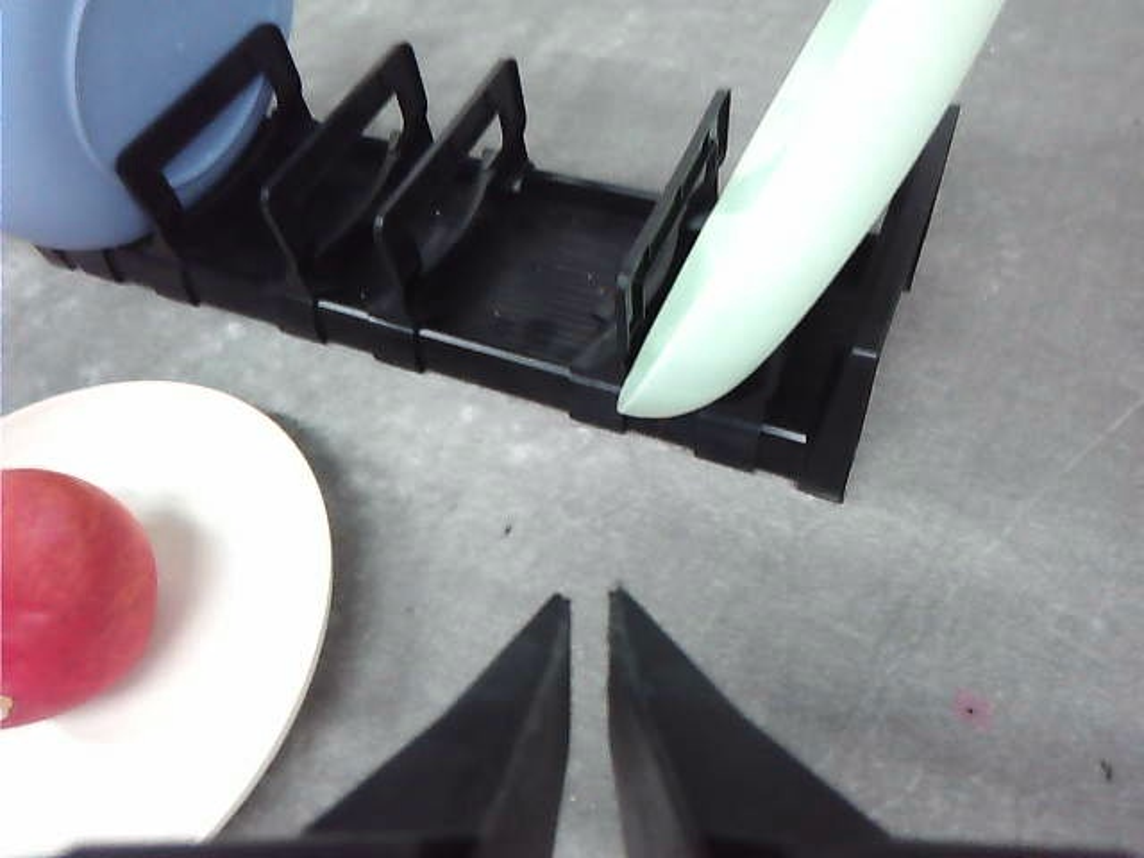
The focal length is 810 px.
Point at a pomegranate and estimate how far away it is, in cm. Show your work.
Location: (65, 596)
Endpoints: (79, 478), (79, 706)
Size in pixels = 706 - 478 = 228 px
Real size: about 6.9 cm
Depth = focal length * real size / size in pixels = 810 * 6.9 / 228 = 24.5 cm
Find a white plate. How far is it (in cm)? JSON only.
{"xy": [243, 588], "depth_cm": 29.1}
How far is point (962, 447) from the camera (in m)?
0.288
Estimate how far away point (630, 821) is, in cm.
10.0
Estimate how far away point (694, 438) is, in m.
0.292
